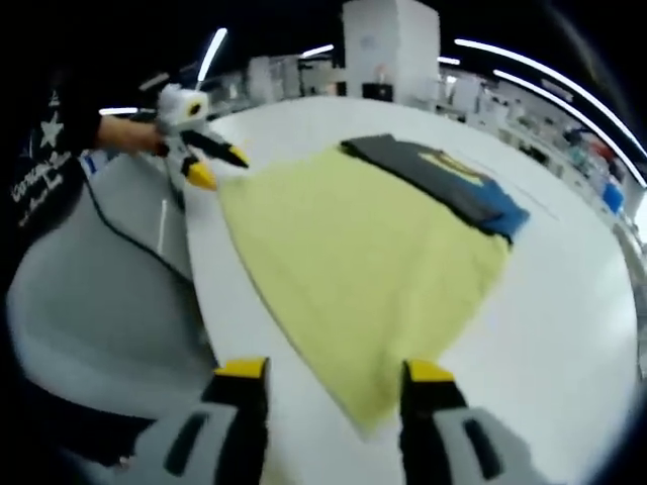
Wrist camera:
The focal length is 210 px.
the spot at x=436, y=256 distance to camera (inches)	7
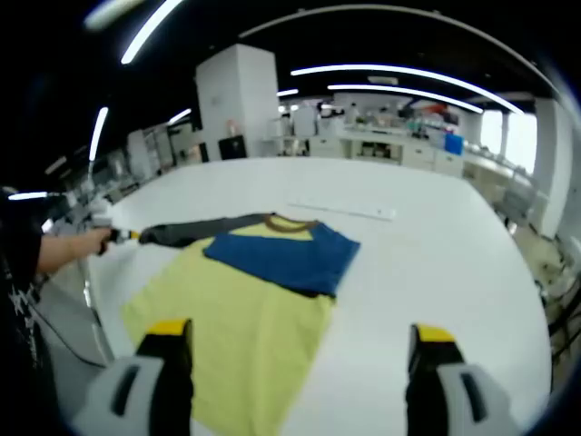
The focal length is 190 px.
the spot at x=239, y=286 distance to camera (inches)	12
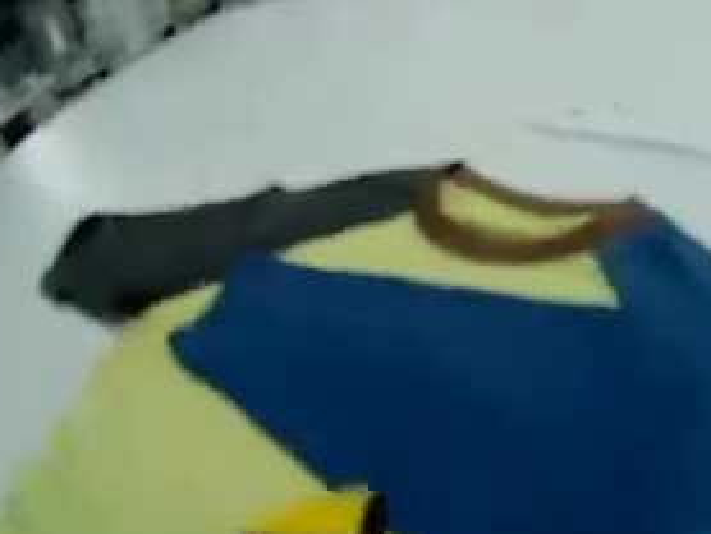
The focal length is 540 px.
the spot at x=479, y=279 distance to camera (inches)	10
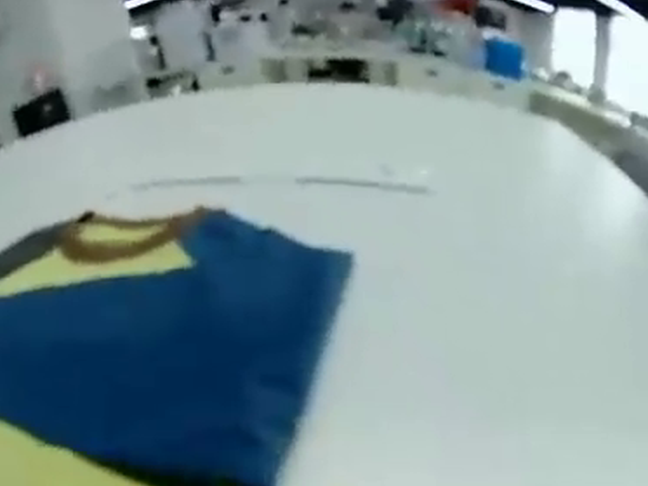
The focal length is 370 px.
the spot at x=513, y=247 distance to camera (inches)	10
